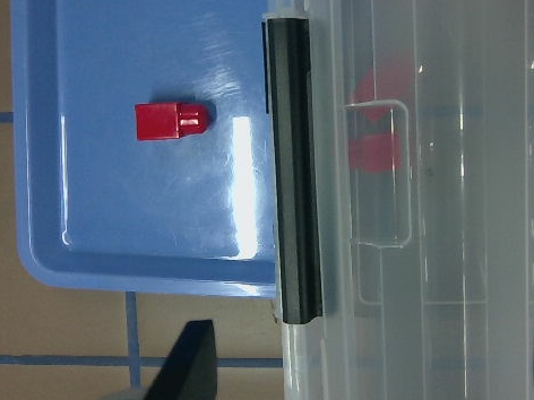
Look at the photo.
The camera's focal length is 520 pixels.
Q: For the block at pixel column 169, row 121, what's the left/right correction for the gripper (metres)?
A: 0.15 m to the left
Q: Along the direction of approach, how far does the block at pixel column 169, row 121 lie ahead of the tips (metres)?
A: Roughly 0.29 m
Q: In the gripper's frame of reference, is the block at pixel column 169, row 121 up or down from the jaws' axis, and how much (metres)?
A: 0.04 m up
